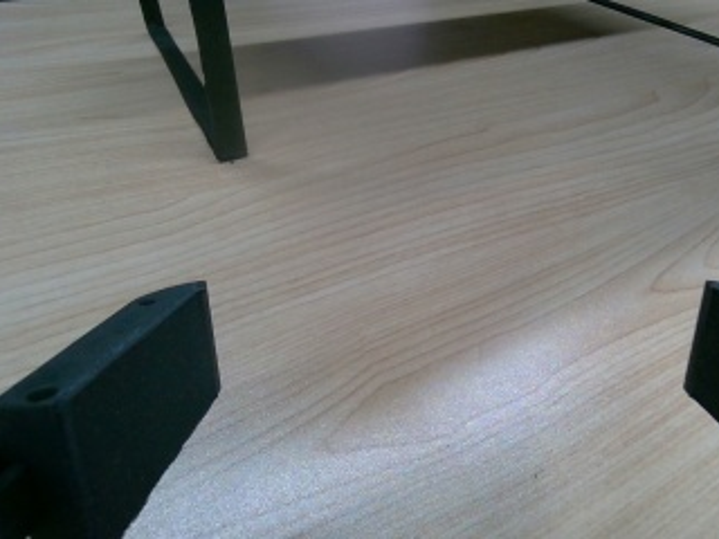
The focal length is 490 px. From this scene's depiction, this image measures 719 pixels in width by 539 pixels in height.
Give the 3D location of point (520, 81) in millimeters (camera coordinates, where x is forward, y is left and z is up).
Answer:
(386, -131, 153)

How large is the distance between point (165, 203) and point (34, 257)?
0.062 m

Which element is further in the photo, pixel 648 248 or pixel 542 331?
pixel 648 248

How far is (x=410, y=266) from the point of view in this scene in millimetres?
224

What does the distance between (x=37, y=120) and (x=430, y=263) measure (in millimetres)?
273

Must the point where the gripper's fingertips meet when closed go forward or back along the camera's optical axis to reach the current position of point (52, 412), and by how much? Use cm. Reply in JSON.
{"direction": "back", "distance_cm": 5.3}

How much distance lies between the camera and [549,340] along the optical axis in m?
0.191

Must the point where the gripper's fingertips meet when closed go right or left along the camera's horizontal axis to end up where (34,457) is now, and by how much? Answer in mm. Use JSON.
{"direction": "left", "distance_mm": 57}

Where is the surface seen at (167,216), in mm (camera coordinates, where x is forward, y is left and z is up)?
(251, 95, 26)

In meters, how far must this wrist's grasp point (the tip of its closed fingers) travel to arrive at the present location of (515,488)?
0.078

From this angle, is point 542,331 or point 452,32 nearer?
point 542,331

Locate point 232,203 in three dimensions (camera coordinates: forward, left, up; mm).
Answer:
(260, 65, 35)

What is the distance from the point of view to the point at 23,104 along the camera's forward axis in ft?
1.115

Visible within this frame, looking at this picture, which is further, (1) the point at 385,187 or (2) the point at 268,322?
(1) the point at 385,187

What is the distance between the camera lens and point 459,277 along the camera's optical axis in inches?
8.60

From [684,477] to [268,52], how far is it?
1.365ft

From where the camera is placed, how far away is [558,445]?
15.8 centimetres

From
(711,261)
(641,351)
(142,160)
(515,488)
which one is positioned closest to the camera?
(515,488)

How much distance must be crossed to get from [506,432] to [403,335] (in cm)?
5.4

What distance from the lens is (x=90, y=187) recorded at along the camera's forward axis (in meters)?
0.269

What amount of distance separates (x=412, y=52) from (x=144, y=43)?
0.761 ft

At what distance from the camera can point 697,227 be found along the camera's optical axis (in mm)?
246

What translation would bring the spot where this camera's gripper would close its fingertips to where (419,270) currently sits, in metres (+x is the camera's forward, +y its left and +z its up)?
(0.110, -0.007, 0.006)

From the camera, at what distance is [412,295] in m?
0.210

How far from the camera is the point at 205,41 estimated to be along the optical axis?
24.7cm

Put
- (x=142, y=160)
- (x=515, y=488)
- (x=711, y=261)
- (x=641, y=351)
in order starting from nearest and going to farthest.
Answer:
(x=515, y=488), (x=641, y=351), (x=711, y=261), (x=142, y=160)

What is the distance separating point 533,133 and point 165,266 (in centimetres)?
24.3
